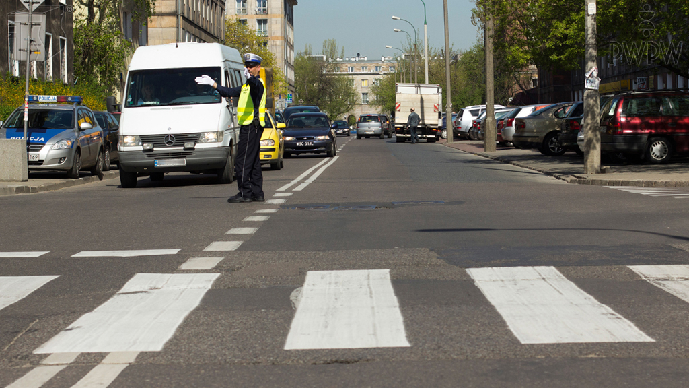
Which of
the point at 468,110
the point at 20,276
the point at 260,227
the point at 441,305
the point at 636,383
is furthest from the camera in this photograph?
the point at 468,110

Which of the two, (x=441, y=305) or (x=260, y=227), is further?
(x=260, y=227)

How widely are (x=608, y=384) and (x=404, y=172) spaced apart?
17413 millimetres

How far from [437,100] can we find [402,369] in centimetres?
4656

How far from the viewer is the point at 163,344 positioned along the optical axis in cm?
483

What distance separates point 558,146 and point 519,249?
71.6 ft

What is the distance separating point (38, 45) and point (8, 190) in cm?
402

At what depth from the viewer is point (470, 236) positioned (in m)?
9.05

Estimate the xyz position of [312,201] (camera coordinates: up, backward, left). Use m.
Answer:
(-0.11, -13.51, 0.47)

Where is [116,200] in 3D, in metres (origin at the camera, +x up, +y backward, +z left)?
(-0.10, -14.64, 3.65)

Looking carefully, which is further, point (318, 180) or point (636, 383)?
point (318, 180)

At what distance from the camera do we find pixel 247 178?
1320 cm

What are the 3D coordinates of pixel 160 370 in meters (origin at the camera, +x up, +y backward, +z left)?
(-0.84, -4.35, 0.87)

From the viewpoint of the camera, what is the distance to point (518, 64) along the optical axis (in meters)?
32.7

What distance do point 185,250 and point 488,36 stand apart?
28.0 meters

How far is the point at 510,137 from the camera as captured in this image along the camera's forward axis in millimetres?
35938

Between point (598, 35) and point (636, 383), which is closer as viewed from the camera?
point (636, 383)

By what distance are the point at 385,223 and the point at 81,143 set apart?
1201cm

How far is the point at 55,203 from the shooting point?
1412cm

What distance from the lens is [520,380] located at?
4.11 metres

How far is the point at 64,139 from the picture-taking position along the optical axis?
19.9 meters

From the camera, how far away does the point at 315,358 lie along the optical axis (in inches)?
178

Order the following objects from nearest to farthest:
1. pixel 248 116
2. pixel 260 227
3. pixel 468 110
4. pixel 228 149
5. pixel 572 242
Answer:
pixel 572 242 → pixel 260 227 → pixel 248 116 → pixel 228 149 → pixel 468 110
